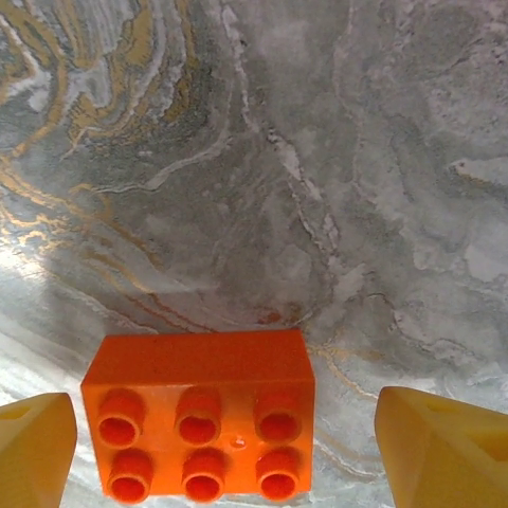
**How far is the fingertip position from the small orange plastic brick at (200, 417)? Use mm. Number only.**
12

